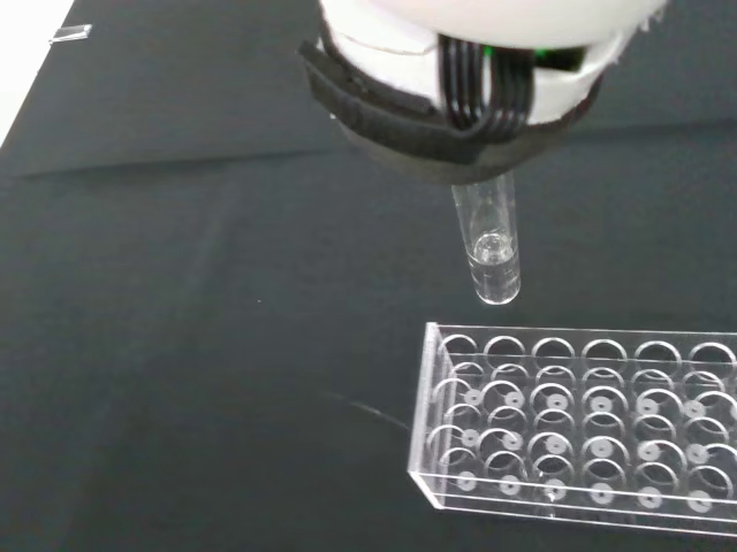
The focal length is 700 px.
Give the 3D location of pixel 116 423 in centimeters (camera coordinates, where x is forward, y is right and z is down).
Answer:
(48.2, -17.3, 10.0)

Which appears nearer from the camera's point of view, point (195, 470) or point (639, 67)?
point (195, 470)

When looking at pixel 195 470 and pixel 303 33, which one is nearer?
pixel 195 470

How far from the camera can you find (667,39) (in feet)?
1.749

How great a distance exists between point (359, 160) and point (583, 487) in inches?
11.45

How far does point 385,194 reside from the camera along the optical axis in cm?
52.6

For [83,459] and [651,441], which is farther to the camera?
[83,459]

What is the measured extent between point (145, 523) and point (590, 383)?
28.4 cm

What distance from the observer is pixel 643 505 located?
37.5cm

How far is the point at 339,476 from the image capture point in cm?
42.4

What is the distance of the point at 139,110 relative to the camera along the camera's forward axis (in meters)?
0.646

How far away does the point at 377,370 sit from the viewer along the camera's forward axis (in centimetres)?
45.4

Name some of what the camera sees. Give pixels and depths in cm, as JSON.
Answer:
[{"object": "rack", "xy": [577, 420], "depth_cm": 40.4}]

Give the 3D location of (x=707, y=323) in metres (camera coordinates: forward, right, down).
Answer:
(0.417, 0.197, 0.027)

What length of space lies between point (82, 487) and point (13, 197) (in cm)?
29.4

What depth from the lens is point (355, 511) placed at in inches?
16.21

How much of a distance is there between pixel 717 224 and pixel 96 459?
1.412ft

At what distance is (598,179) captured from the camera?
48.5cm
